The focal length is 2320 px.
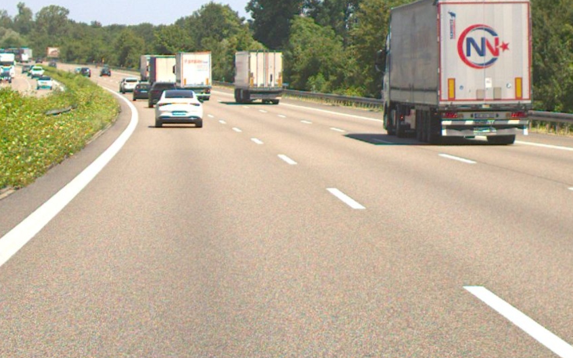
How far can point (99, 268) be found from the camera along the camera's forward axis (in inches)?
765

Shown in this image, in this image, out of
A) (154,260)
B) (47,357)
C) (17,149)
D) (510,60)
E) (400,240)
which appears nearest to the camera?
(47,357)

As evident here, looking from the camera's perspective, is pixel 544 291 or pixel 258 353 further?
pixel 544 291

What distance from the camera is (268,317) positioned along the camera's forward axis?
15547 mm

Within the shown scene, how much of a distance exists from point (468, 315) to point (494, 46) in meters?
46.1

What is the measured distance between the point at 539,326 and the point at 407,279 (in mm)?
3696

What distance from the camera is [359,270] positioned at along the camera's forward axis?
1951 cm

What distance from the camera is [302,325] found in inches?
590

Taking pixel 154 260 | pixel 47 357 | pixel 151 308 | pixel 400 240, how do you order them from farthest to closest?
pixel 400 240, pixel 154 260, pixel 151 308, pixel 47 357

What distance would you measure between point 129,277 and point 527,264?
3.68 meters

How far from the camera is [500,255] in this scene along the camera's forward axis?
21033 mm

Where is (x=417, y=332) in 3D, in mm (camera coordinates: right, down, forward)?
(814, 950, 14534)

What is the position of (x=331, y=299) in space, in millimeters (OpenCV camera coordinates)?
(329, 869, 16881)

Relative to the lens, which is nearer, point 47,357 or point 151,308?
point 47,357

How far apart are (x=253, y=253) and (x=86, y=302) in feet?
16.6

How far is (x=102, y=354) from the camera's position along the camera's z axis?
13340 millimetres

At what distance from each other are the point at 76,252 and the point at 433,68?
46942 mm

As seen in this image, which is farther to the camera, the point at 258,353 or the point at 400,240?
the point at 400,240

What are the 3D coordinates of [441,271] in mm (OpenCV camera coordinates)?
(1292, 765, 19417)

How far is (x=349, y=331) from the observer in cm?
1464

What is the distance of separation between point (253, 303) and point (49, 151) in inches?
957

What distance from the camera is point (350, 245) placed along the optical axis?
885 inches

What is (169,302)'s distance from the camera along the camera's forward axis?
54.4 feet
